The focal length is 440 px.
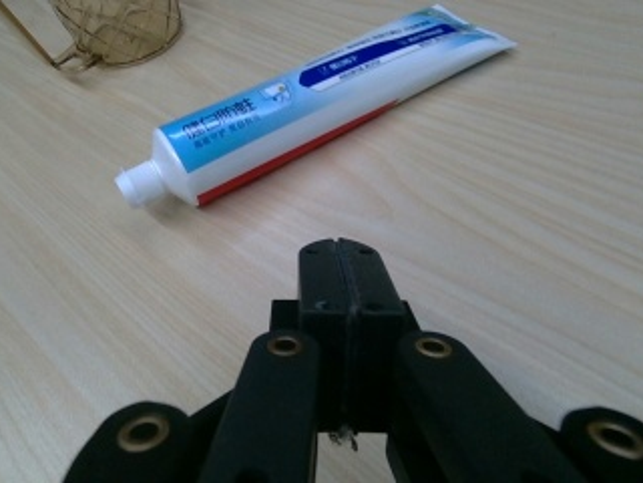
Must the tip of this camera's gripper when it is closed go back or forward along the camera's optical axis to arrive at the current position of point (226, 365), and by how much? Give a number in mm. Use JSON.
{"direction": "forward", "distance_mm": 46}

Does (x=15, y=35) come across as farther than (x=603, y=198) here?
Yes

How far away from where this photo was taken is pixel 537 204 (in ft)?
0.608

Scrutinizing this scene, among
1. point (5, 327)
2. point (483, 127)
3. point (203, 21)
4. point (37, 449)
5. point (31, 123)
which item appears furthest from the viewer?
point (203, 21)

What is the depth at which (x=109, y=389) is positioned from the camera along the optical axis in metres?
0.157

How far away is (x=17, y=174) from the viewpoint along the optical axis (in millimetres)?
227

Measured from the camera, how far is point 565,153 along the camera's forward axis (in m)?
0.198

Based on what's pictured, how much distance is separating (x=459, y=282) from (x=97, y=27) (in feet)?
0.809

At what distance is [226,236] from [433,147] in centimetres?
10.4

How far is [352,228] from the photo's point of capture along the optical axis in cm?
18.7

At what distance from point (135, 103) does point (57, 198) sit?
0.241ft

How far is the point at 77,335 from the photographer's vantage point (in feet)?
0.560

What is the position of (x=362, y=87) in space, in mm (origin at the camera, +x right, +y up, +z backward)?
(19, 70, -202)

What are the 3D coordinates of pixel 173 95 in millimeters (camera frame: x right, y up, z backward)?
(-86, 85, -250)

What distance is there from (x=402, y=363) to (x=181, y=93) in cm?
22.9

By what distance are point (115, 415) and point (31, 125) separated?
258mm

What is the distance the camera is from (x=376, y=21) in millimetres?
269

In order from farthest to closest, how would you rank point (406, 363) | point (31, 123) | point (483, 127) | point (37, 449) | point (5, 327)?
point (31, 123)
point (483, 127)
point (5, 327)
point (37, 449)
point (406, 363)

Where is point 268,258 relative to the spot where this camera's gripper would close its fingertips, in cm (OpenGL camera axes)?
(-2.3, -0.1, -7.0)

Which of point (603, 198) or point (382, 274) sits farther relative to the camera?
point (603, 198)

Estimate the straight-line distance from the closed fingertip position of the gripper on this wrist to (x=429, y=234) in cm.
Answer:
8.2

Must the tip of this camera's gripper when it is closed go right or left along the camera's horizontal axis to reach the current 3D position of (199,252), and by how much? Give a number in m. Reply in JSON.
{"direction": "left", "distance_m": 0.054}

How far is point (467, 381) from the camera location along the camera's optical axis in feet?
0.211

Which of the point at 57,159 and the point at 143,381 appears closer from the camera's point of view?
the point at 143,381

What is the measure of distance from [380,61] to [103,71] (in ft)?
0.597

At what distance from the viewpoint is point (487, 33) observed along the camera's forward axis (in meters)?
0.236

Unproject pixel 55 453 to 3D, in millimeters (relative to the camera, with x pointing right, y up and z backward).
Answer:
(-93, -75, -146)
